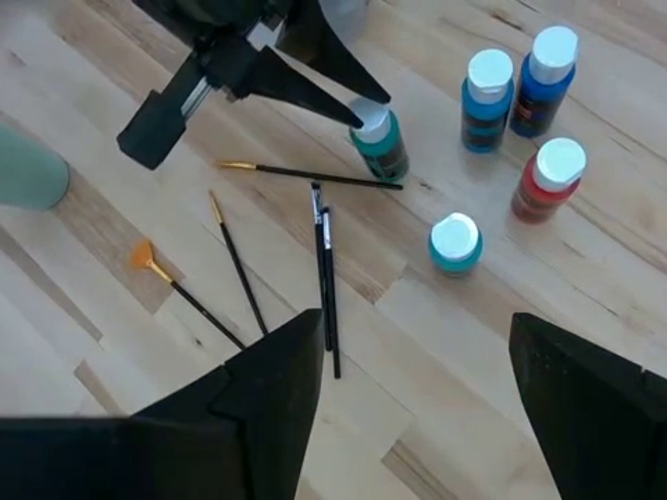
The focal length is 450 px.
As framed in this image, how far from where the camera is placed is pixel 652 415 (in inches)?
2.19

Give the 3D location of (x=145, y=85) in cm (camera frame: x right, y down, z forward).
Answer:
(-18.2, -16.0, 45.6)

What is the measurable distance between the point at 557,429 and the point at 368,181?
1.015 ft

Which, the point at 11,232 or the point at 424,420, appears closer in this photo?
the point at 424,420

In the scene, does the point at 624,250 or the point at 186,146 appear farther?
the point at 186,146

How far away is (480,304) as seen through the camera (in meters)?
0.34

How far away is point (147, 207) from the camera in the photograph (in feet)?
1.42

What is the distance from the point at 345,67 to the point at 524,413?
10.56 inches

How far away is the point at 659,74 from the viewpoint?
326mm

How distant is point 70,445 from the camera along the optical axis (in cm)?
3.6

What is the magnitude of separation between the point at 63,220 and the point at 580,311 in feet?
1.54

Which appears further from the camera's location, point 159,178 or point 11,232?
point 11,232

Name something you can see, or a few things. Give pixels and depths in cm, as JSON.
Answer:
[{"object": "teal paint bottle", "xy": [380, 146], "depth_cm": 29.5}]

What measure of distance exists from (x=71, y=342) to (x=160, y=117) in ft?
0.99

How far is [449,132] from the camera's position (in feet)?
1.20

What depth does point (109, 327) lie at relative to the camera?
1.392ft

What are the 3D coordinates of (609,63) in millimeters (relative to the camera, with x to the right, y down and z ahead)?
(220, -150, 338)

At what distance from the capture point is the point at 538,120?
31.7 centimetres
